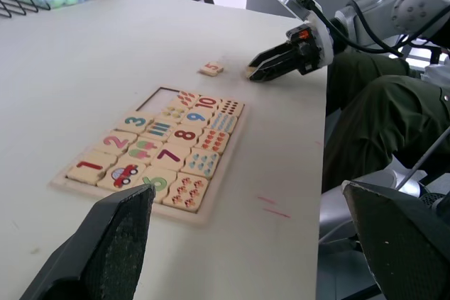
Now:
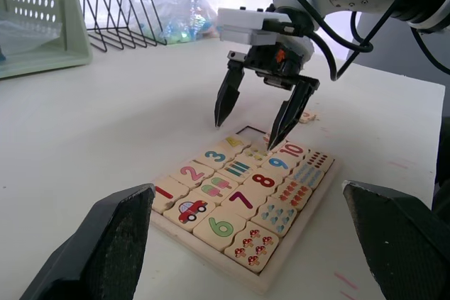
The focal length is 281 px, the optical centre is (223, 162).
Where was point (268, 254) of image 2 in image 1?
[201, 194]
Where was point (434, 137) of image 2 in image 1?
[323, 71]
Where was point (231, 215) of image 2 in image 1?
[162, 171]
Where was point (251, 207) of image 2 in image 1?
[179, 160]
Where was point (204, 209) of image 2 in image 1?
[135, 171]
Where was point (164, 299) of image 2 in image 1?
hidden
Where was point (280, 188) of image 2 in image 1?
[201, 138]
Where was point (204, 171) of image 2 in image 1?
[127, 138]
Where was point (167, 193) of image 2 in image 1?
[96, 165]
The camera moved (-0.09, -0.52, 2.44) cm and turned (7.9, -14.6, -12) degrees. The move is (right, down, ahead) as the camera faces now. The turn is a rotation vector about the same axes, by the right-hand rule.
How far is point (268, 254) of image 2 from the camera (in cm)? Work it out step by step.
Same point in image 1: (201, 194)
Lens distortion: small
Corrected for the turn = (201, 194) rotated by (-7.9, 14.6, 12) degrees = (262, 237)
Disparity in y = 237 − 254 = -17 px
Pixels from centre = 237 − 162 = 75 px
Depth = (focal length × move down − pixels from centre × move ahead) / disparity = (281 × (-0.52) − 75 × 2.44) / (-17) = (-146.12 − 183) / (-17) = -329.12 / (-17) = 19.4 cm
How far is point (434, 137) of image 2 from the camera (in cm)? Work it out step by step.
Same point in image 1: (323, 71)
Lens distortion: too large to triangulate
Depth by eye ≈ 39.7 cm
